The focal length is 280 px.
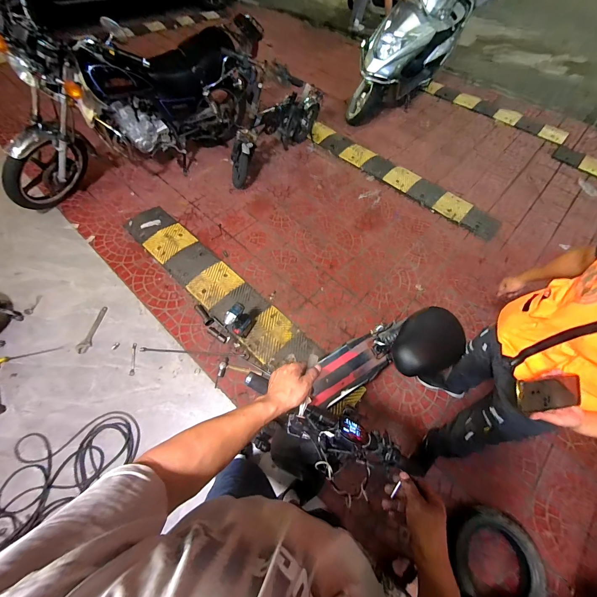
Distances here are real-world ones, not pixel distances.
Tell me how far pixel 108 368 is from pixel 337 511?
1368 millimetres

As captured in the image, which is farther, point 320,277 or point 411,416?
point 320,277

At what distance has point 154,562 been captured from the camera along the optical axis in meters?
0.237

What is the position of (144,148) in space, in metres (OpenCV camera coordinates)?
(-1.131, -1.106, 2.036)

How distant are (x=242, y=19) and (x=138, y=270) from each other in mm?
1938

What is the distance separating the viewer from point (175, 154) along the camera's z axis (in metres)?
2.223

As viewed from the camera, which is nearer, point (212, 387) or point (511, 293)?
point (511, 293)

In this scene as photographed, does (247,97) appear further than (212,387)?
Yes

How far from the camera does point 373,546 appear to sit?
1.159m

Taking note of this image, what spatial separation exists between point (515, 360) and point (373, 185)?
1938mm

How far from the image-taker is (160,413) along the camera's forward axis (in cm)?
142.1

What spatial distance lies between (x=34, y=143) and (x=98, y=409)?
62.54 inches

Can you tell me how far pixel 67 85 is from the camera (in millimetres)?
1480

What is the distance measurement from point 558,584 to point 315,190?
2.600 m

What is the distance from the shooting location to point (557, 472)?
1.334 metres

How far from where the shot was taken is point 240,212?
2117 mm

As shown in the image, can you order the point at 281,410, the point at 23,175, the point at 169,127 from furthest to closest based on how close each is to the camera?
the point at 169,127
the point at 23,175
the point at 281,410

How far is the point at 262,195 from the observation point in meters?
2.228

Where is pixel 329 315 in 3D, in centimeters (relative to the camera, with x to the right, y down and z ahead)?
(19.8, 11.0, 174.4)

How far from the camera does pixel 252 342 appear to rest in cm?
161.0

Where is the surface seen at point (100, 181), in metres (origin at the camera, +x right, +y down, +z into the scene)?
(-1.559, -0.923, 2.179)

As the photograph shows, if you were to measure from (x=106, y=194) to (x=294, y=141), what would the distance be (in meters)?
1.615

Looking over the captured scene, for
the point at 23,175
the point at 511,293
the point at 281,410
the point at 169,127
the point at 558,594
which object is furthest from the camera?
the point at 169,127
